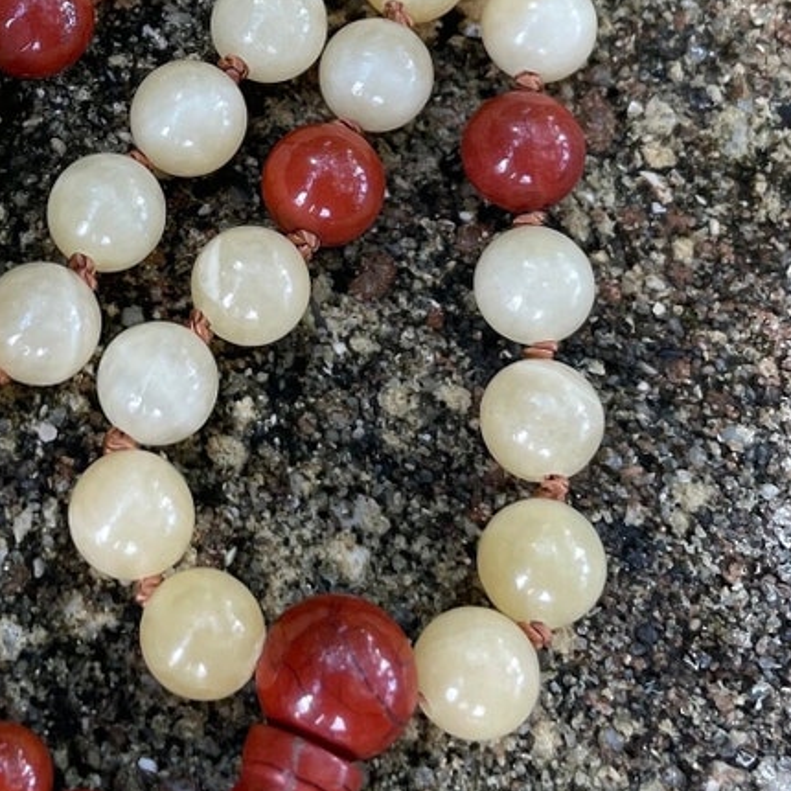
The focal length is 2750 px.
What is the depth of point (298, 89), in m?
0.209
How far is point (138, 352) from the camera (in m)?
0.193
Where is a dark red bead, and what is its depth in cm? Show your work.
Pixel: (339, 674)
Edge pixels: (275, 622), (403, 727)
Apparent span = sqrt((403 - 275)^2 + (727 - 622)^2) = 166 px
True span ≈ 1.1 cm
Depth = focal length * true span / apparent span = 2750 * 1.1 / 166 = 18.2 cm
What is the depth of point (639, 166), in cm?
20.8
